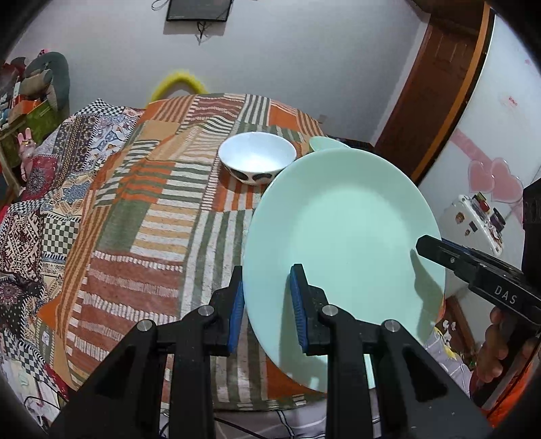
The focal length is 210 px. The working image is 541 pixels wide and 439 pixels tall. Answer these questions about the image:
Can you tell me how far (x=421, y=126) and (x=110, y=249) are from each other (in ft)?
7.678

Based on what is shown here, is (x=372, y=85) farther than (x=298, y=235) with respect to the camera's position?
Yes

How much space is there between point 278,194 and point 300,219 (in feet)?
0.075

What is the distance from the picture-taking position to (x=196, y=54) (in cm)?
101.4

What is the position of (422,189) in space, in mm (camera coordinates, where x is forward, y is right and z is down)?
(1179, 1071, -204)

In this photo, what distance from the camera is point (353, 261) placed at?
0.456 feet

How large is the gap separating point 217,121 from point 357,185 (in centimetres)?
54.4

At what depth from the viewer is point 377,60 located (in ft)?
4.472

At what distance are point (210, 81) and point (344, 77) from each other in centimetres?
116.2

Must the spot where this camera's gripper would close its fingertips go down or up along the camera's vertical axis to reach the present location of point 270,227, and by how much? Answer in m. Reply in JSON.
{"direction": "up", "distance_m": 0.030}

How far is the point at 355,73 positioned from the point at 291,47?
0.688 m

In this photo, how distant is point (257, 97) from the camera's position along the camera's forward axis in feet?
2.430

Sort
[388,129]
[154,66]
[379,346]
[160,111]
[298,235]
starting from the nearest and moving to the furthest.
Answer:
[379,346] → [298,235] → [160,111] → [154,66] → [388,129]

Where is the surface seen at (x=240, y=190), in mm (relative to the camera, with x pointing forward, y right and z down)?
(361, -53, -49)

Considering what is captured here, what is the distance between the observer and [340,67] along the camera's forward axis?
1.384 m

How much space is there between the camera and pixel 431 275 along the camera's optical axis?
143 mm

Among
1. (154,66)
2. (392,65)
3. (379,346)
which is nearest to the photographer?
(379,346)

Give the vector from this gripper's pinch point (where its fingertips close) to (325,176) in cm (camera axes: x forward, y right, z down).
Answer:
(0.9, 3.8, -6.4)

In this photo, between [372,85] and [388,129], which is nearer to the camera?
[372,85]

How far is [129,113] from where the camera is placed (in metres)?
0.639

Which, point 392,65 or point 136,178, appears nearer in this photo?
point 136,178

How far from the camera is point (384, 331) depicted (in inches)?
2.40

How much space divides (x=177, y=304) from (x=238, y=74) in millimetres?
1546

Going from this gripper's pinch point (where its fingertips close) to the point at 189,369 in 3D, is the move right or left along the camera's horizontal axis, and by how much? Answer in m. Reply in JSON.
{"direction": "left", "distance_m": 0.024}

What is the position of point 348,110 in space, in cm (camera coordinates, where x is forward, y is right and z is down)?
(179.2, 78.3, -108.9)

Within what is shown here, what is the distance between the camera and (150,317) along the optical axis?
0.200 m

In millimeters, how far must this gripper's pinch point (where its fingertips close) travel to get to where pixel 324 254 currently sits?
38
